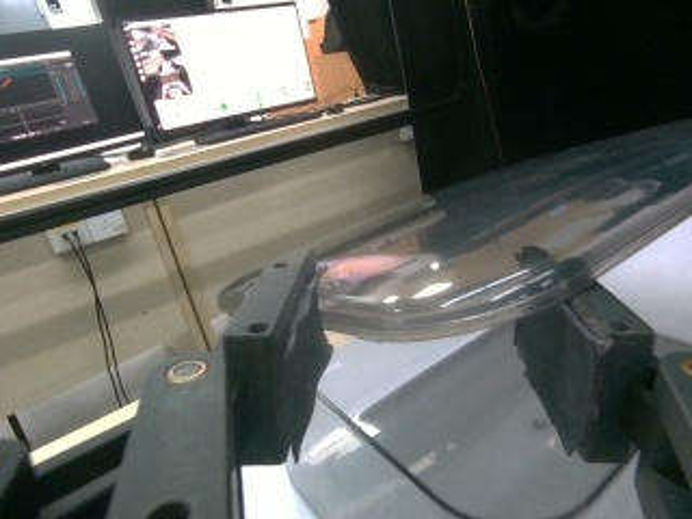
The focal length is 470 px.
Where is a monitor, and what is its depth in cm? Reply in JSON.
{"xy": [221, 68], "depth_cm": 157.1}
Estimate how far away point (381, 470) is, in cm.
23.3
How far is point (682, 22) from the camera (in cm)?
104.1
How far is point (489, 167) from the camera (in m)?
1.44
